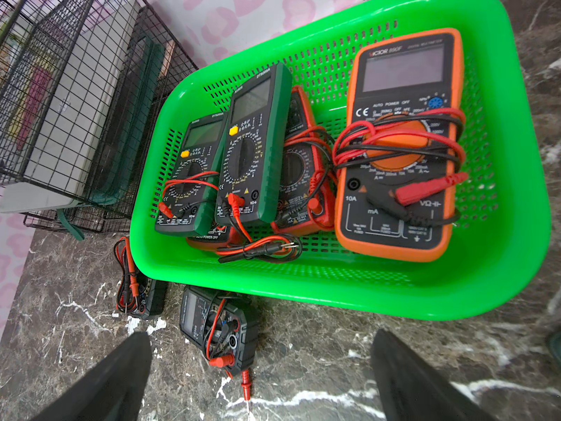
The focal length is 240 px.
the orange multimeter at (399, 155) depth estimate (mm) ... 173
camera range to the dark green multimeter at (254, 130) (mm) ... 256
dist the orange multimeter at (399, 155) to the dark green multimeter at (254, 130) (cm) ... 14.3
